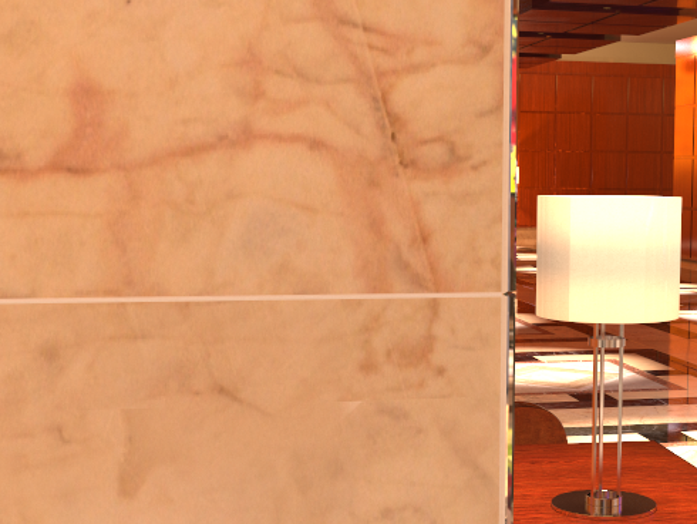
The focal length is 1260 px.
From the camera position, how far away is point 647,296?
2.75 meters

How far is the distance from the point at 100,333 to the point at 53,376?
2.3 inches

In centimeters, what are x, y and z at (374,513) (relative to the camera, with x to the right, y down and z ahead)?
(3, 26, 129)

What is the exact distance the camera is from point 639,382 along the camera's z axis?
26.1ft

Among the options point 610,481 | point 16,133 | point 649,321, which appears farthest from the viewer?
point 610,481

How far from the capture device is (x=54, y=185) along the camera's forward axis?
1.22 meters

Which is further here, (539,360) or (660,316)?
(539,360)

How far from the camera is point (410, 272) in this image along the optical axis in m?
1.27

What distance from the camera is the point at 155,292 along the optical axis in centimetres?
124

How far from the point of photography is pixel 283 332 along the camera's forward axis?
4.14 feet

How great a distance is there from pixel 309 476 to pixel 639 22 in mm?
15276

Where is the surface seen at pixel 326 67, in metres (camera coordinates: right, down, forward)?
(-0.02, -0.19, 1.25)

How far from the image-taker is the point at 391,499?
4.23 ft

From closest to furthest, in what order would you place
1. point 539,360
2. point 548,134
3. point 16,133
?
point 16,133, point 539,360, point 548,134

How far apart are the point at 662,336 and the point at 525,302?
294 cm

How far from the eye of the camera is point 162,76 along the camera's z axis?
1230 millimetres

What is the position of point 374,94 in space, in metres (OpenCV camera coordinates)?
(0.03, -0.17, 1.26)

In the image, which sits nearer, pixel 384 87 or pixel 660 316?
pixel 384 87

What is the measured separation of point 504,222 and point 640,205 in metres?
1.52

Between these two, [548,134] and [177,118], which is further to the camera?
[548,134]

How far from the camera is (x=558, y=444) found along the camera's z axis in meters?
3.63

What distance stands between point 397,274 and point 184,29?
313mm

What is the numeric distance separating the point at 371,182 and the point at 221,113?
0.16 meters
